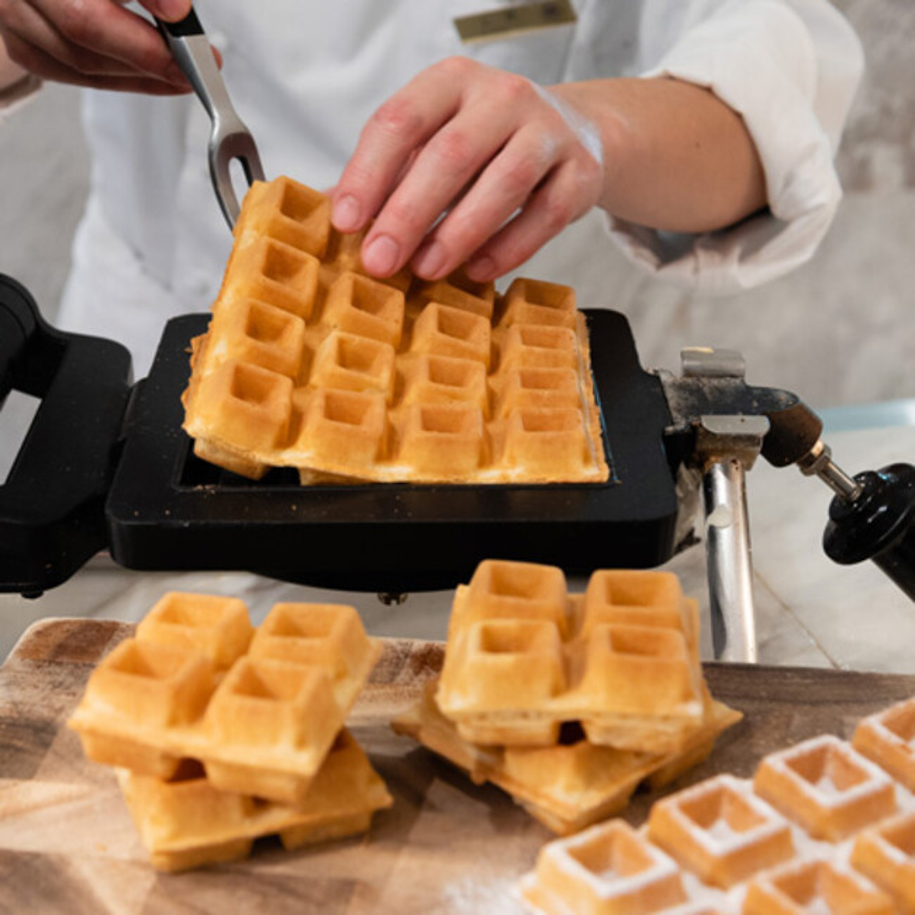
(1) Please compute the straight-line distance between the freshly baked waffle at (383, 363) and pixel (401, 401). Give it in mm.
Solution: 18 mm.
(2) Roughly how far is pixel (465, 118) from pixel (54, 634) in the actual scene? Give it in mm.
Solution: 289 mm.
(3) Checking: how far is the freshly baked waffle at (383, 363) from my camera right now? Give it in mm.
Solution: 776 mm.
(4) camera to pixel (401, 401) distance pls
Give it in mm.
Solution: 776 mm.
